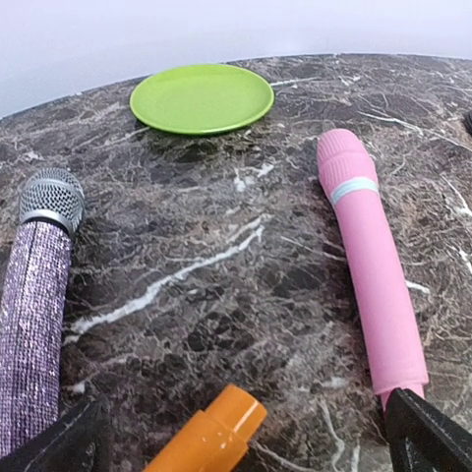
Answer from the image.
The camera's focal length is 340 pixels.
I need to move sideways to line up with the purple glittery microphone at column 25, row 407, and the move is 11 cm left.
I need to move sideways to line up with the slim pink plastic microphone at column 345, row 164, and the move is 7 cm right.
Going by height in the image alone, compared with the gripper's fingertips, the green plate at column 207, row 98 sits higher.
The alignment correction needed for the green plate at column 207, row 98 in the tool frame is 4 cm left and 8 cm up.
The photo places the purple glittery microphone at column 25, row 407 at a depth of 13 cm.
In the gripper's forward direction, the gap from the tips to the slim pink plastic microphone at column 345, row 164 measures 17 cm.
